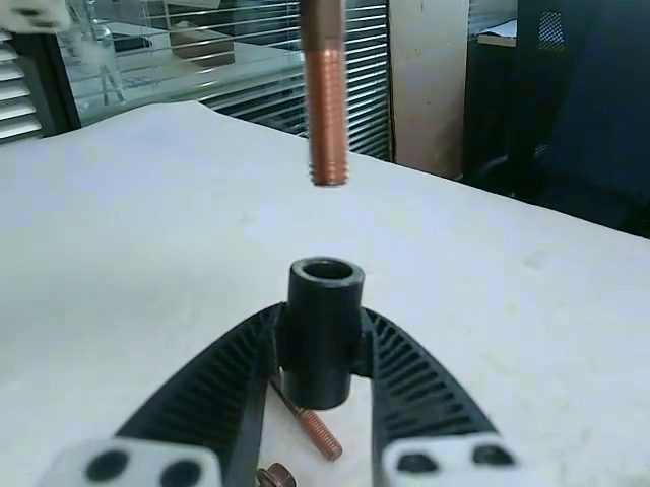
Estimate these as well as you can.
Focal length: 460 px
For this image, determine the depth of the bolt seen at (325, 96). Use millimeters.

Approx. 103 millimeters.

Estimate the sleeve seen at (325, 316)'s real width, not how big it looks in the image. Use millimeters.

Approx. 22 millimeters.

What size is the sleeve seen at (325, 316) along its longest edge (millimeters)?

Approx. 42 millimeters.

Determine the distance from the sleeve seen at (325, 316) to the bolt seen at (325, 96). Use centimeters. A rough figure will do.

Approx. 5 centimeters.

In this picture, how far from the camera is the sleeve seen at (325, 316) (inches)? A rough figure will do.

Approx. 5 inches.

